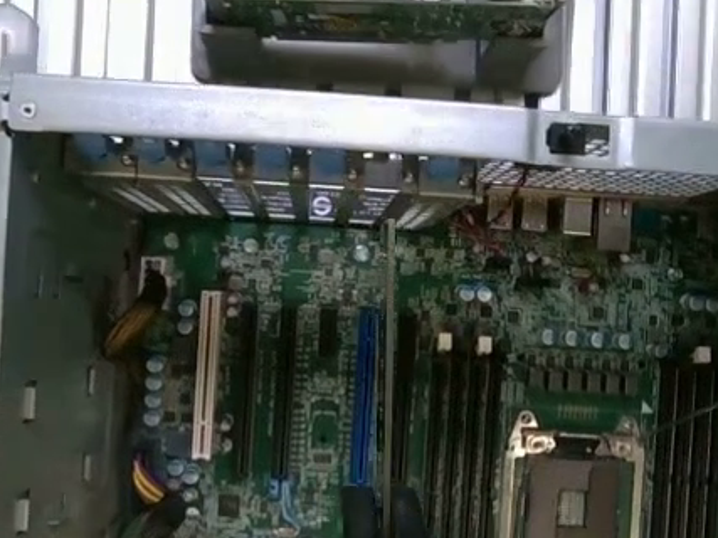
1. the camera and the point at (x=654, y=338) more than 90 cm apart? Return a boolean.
False
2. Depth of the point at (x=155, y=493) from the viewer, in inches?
About 11.7 in
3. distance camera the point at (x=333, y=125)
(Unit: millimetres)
About 202 mm
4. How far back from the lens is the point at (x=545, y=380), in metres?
About 0.353 m
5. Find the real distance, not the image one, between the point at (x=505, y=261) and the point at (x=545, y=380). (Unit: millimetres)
About 67 mm
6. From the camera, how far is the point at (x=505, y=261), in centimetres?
About 35.0 cm
